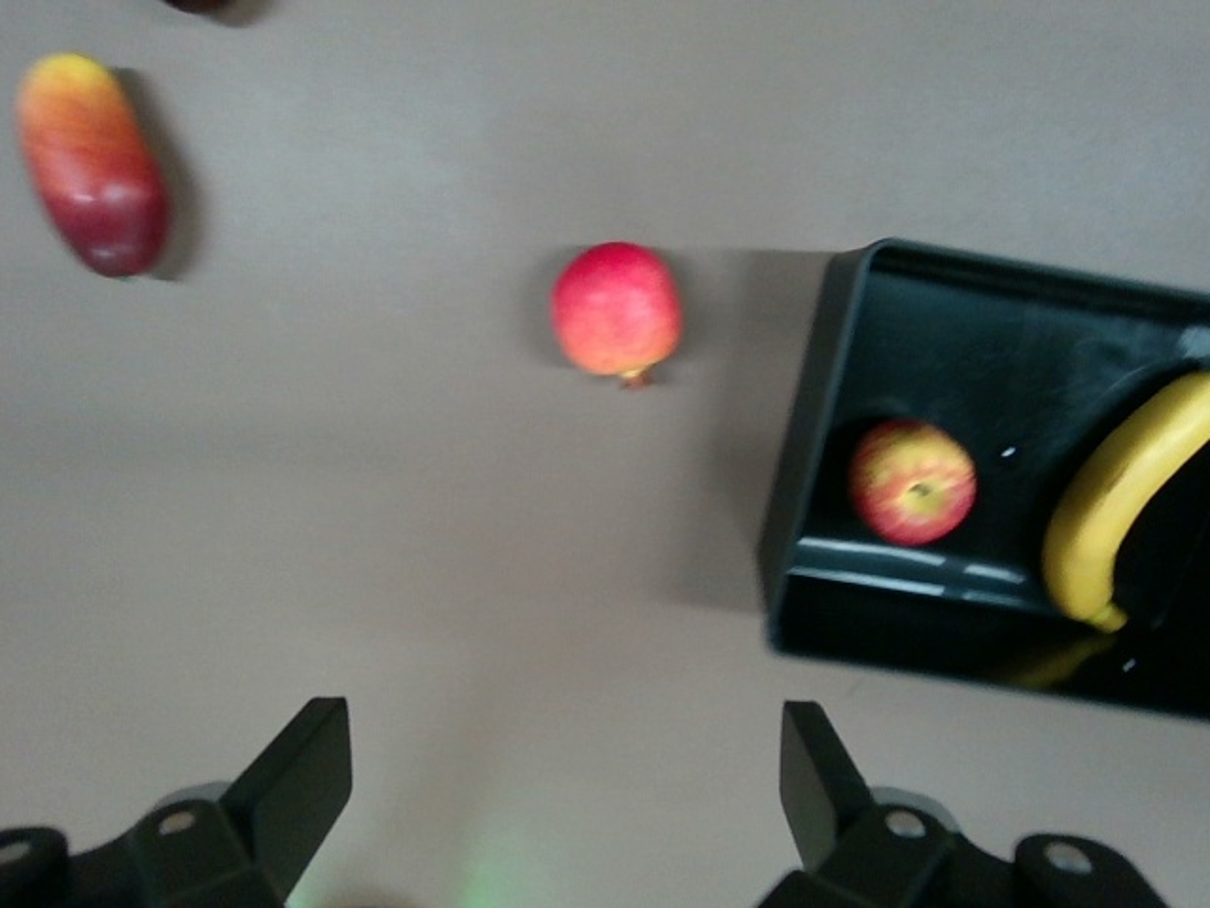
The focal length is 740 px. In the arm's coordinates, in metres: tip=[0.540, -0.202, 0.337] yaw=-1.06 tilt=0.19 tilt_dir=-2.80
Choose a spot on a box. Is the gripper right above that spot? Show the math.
Box: pixel (1023, 358)
Spot straight below the gripper: (611, 415)
Gap right in the picture ≈ 0.270 m
Gap up in the picture ≈ 0.036 m
Picture right, in the arm's axes = (cos(yaw), sin(yaw)) = (cos(-1.06), sin(-1.06)) = (0.489, -0.872)
Picture up, in the arm's axes = (-sin(yaw), cos(yaw)) = (0.872, 0.489)
Move = gap right × picture right + gap up × picture up = 0.270 × (0.489, -0.872) + 0.036 × (0.872, 0.489) = (0.163, -0.218) m
Goal = tip + move = (0.540, -0.202) + (0.163, -0.218) = (0.703, -0.420) m
Length of the move = √(0.163² + (-0.218)²) = 0.272 m
Lined up (within 0.02 m)? 0.272 ≥ 0.02, so no
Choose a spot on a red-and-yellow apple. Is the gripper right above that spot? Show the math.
Red-and-yellow apple: pixel (910, 471)
Spot straight below the gripper: (611, 415)
Gap right in the picture ≈ 0.178 m
Gap up in the picture ≈ -0.022 m
Picture right, in the arm's axes = (cos(yaw), sin(yaw)) = (cos(-1.06), sin(-1.06)) = (0.489, -0.872)
Picture up, in the arm's axes = (-sin(yaw), cos(yaw)) = (0.872, 0.489)
Move = gap right × picture right + gap up × picture up = 0.178 × (0.489, -0.872) + (-0.022) × (0.872, 0.489) = (0.068, -0.166) m
Goal = tip + move = (0.540, -0.202) + (0.068, -0.166) = (0.608, -0.368) m
Length of the move = √(0.068² + (-0.166)²) = 0.179 m
Lined up (within 0.02 m)? 0.179 ≥ 0.02, so no
